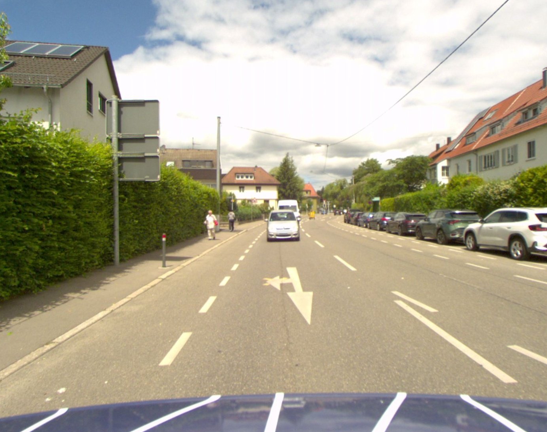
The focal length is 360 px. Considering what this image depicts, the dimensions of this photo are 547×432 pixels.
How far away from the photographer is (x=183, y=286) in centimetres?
843

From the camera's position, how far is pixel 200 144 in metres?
53.2

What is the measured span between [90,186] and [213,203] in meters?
16.6

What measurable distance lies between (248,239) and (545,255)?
14.2 m

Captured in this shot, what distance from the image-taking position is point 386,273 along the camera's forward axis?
30.5ft

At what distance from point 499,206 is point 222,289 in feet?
51.8

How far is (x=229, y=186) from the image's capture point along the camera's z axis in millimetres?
73316

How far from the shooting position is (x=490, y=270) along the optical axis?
970 centimetres

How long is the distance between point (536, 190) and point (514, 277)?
918 cm

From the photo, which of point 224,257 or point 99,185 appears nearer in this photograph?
point 99,185

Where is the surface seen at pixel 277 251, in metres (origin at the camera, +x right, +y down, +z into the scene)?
(0.17, 1.44, 14.55)

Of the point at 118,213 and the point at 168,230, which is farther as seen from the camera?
the point at 168,230

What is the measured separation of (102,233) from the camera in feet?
30.2

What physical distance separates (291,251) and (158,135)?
23.0ft

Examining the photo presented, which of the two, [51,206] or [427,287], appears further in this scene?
[427,287]

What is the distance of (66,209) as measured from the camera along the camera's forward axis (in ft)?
23.6

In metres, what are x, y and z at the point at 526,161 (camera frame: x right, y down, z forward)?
(20.55, -4.42, 28.85)

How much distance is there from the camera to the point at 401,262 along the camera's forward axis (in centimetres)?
1108

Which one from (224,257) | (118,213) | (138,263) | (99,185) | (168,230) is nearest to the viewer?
(99,185)

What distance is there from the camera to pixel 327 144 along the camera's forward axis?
3010 cm

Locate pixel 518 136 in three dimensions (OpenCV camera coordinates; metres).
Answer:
(20.55, -6.65, 29.75)

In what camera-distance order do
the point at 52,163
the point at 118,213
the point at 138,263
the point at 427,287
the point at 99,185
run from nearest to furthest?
1. the point at 52,163
2. the point at 427,287
3. the point at 99,185
4. the point at 118,213
5. the point at 138,263

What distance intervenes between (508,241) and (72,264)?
12.3 metres
